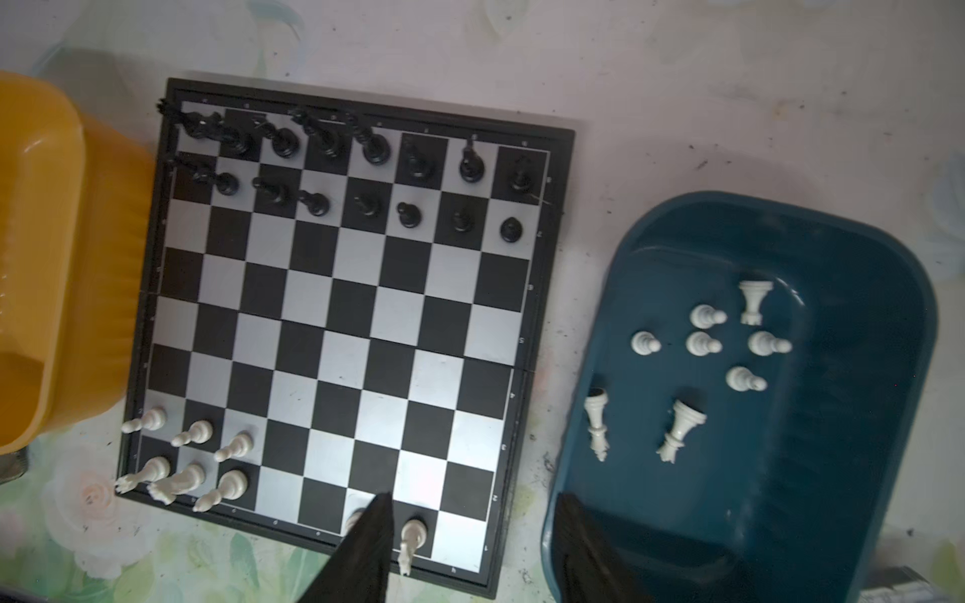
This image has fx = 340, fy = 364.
If I push the blue tray at pixel x=732, y=209 from its left side, will it move toward the centre or away from the centre of the photo? Answer: Away from the centre
If a curtain were drawn across the photo starting from the left edge, would the blue tray at pixel x=732, y=209 be hidden before the centre is? Answer: No
